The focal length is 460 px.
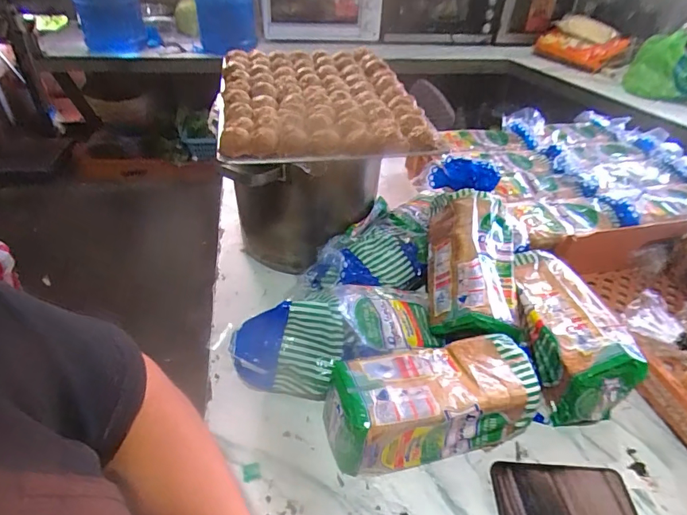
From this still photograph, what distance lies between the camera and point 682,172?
41.72 inches

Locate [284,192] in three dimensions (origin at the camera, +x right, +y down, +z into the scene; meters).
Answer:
(-0.093, -0.103, 0.725)

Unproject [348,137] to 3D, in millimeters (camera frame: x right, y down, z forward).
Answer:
(7, -173, 659)

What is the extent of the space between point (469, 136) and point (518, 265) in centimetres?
53.2

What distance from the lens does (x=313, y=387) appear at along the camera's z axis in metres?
0.640

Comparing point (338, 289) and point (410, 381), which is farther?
point (338, 289)

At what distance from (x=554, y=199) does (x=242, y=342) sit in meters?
0.710

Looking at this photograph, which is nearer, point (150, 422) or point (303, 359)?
point (150, 422)

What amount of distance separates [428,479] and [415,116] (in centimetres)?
52.4

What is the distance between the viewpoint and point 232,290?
869 millimetres

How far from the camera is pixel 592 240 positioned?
84.5 centimetres

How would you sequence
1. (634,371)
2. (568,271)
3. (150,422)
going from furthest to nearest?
(568,271) > (634,371) > (150,422)

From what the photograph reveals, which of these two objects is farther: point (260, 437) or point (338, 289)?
point (338, 289)

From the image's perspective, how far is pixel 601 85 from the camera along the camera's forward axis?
2.294 metres

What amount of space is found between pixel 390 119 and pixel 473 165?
20.5 centimetres

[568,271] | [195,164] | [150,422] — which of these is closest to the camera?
[150,422]

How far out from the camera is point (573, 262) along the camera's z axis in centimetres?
86.6

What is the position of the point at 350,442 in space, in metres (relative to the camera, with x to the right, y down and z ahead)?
(0.009, 0.231, 0.567)

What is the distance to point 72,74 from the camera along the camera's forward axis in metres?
2.309

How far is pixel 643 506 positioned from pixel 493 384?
0.791 ft

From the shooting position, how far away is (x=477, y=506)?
0.565 meters

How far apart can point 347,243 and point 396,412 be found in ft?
1.107

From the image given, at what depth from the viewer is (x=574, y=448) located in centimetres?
63.2
